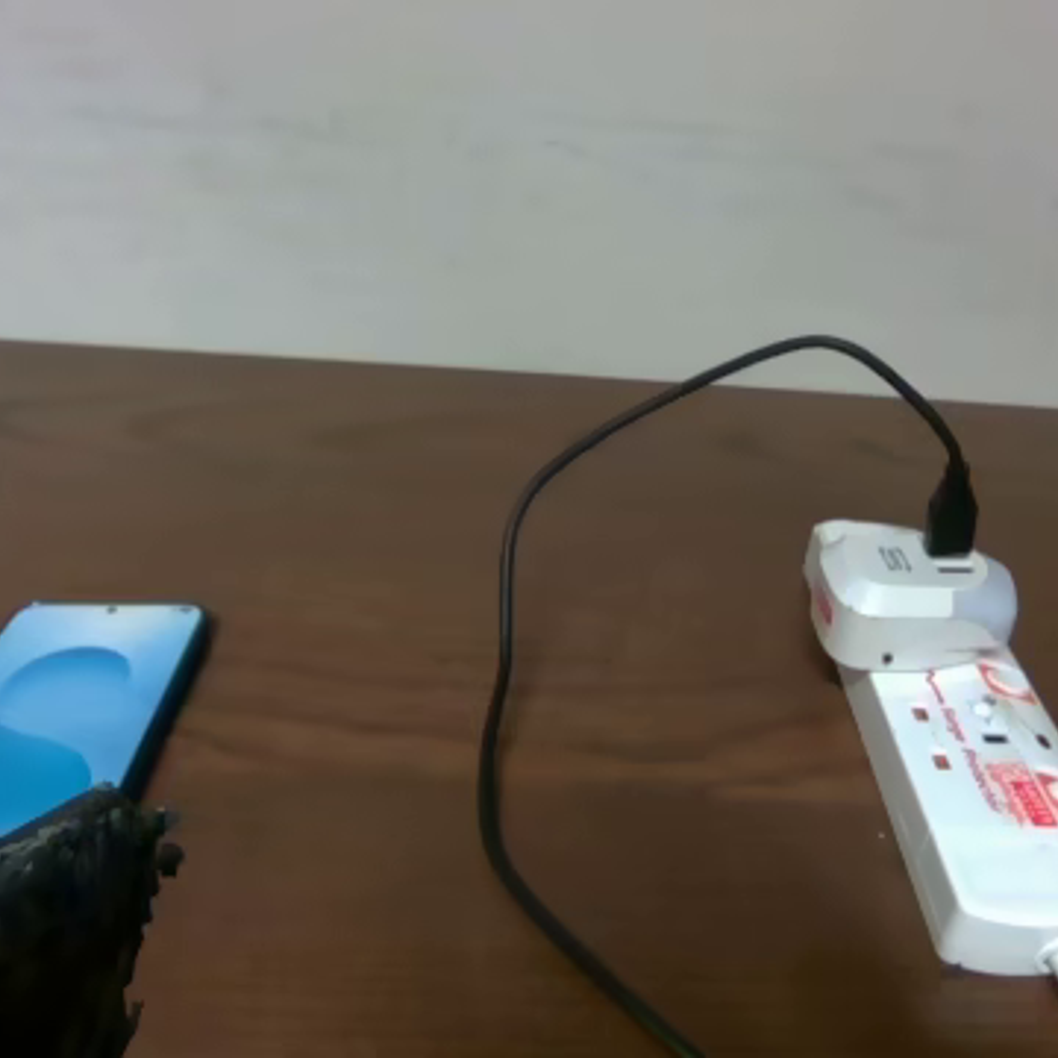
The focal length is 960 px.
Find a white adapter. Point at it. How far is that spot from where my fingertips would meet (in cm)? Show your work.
Where the fingertips would meet: at (600, 875), depth ≈ 9.5 cm
White adapter: at (994, 806), depth ≈ 29.2 cm
Ahead = object depth - fingertip depth = 29.2 - 9.5 = 19.7 cm
Right of the fingertips ≈ 12.1 cm
Down from the fingertips ≈ 5.2 cm
Straight-line distance = √(ahead² + right² + down²) = √(19.7² + 12.1² + 5.2²) = 23.7 cm
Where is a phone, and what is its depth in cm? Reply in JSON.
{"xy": [54, 721], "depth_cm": 31.7}
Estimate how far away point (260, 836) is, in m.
0.296
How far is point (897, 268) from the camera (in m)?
0.576
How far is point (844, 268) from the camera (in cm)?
57.6
